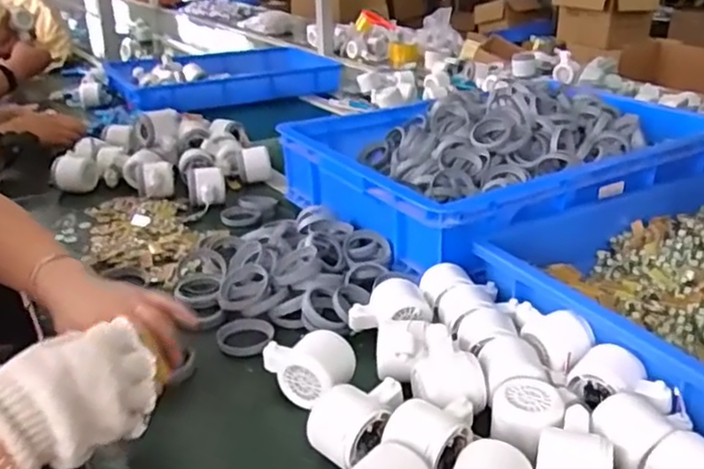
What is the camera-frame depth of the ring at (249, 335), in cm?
71.4
